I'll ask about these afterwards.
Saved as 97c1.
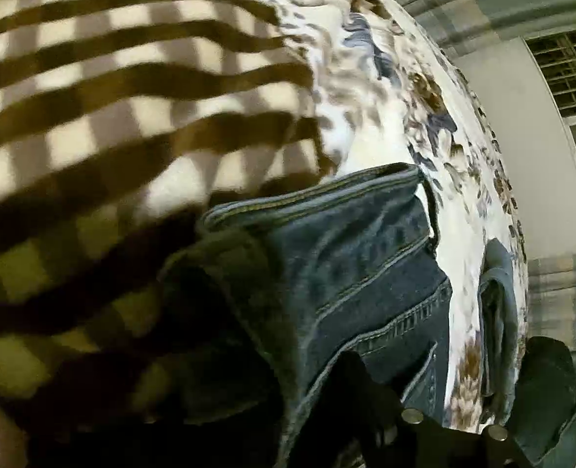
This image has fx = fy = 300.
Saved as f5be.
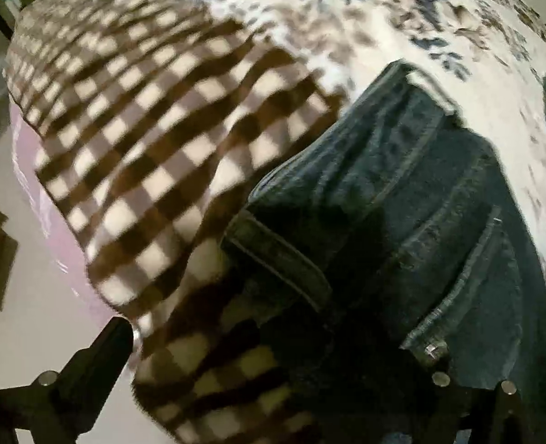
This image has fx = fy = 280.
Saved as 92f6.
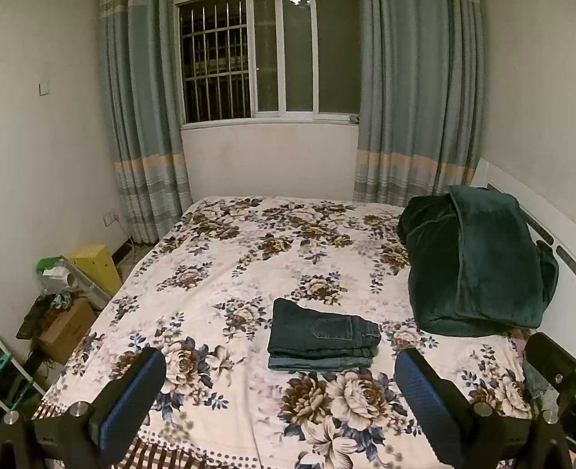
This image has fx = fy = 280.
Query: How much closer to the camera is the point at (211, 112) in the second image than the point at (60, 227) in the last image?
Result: 1180 millimeters
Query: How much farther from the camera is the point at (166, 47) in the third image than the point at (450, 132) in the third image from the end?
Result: 943 millimeters
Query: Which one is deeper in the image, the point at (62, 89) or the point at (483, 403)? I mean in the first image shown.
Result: the point at (483, 403)
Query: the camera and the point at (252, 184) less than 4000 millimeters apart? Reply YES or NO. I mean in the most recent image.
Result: YES
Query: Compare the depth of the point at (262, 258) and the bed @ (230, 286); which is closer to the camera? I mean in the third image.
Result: the bed @ (230, 286)
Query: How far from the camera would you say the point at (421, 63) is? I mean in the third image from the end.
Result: approximately 383 millimeters
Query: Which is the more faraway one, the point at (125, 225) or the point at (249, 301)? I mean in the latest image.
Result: the point at (125, 225)
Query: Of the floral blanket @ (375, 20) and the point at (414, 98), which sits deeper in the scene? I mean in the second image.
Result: the floral blanket @ (375, 20)
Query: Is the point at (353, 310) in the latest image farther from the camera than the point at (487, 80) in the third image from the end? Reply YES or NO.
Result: NO
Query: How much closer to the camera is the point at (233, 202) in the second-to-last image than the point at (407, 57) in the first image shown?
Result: 203 millimeters
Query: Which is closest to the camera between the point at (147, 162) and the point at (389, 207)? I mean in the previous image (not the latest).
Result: the point at (389, 207)
